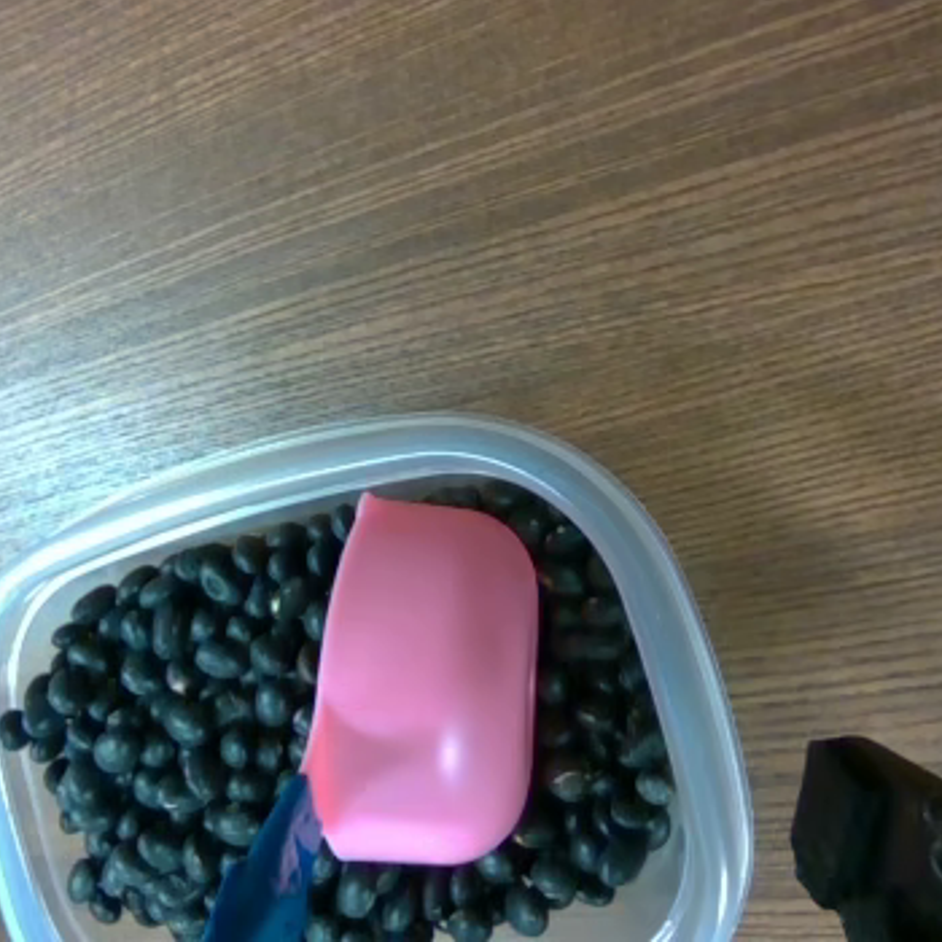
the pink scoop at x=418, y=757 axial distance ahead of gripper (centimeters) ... 5
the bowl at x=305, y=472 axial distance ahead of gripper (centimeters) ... 8
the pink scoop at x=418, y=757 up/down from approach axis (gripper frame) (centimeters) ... 4 down
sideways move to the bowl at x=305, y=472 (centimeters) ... 2 left
